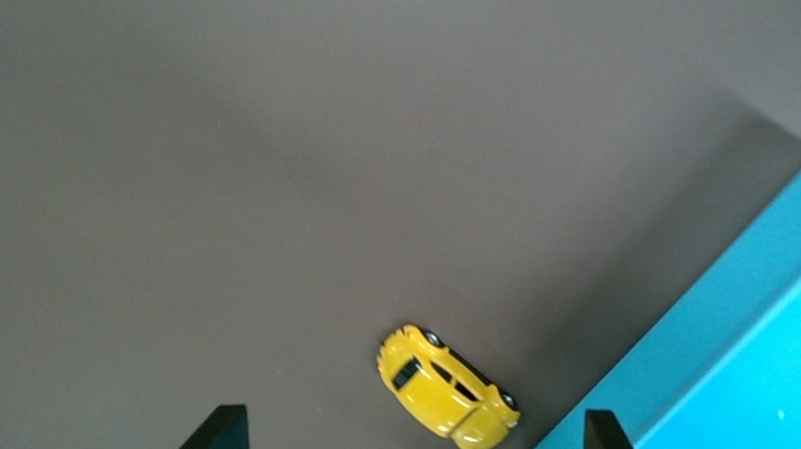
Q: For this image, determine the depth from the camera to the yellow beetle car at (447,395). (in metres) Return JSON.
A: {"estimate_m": 0.376}
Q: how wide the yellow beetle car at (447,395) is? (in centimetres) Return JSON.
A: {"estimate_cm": 5.0}
